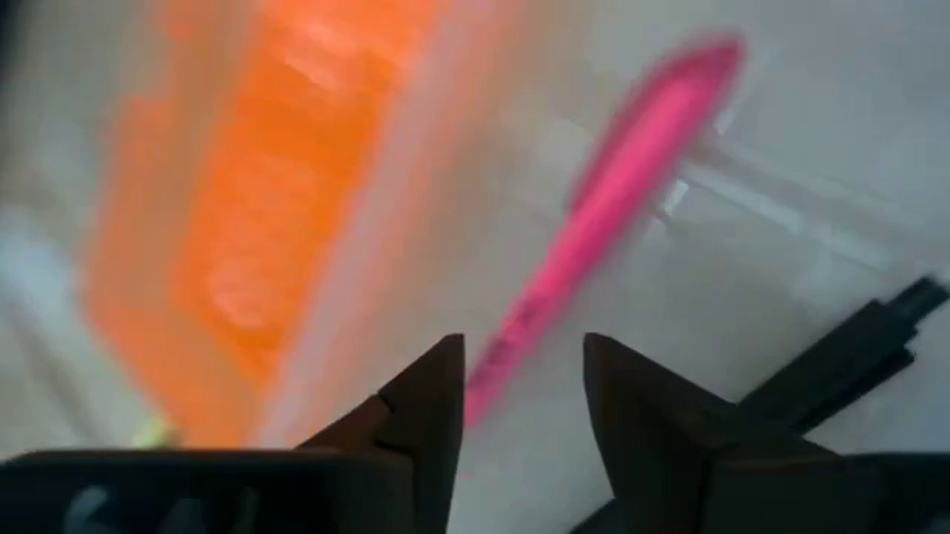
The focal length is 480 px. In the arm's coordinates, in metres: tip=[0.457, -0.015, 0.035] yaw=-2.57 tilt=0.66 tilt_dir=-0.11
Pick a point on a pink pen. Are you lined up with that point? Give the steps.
Pink pen: at (595, 223)
Spot straight below the gripper: (570, 339)
Offset right in the image: about 0.008 m
Offset up in the image: about 0.031 m
Image right, in the arm's axes = (cos(yaw), sin(yaw)) = (cos(-2.57), sin(-2.57)) = (-0.841, -0.541)
Image up, in the arm's axes = (-sin(yaw), cos(yaw)) = (0.541, -0.841)
Move = offset right * image right + offset up * image up = 0.008 * (-0.841, -0.541) + 0.031 * (0.541, -0.841) = (0.010, -0.030) m
Goal = tip + move = (0.457, -0.015) + (0.010, -0.030) = (0.467, -0.045) m
Distance to move = sqrt(0.010^2 + (-0.030)^2) = 0.032 m
Lined up (within 0.02 m)? 0.032 >= 0.02, so no
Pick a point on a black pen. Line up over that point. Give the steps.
Black pen: at (870, 349)
Spot straight below the gripper: (570, 339)
Offset right in the image: about 0.066 m
Offset up in the image: about 0.003 m
Image right, in the arm's axes = (cos(yaw), sin(yaw)) = (cos(-2.57), sin(-2.57)) = (-0.841, -0.541)
Image up, in the arm's axes = (-sin(yaw), cos(yaw)) = (0.541, -0.841)
Move = offset right * image right + offset up * image up = 0.066 * (-0.841, -0.541) + 0.003 * (0.541, -0.841) = (-0.054, -0.038) m
Goal = tip + move = (0.457, -0.015) + (-0.054, -0.038) = (0.403, -0.053) m
Distance to move = sqrt((-0.054)^2 + (-0.038)^2) = 0.066 m
Already lined up (within 0.02 m)? 0.066 >= 0.02, so no
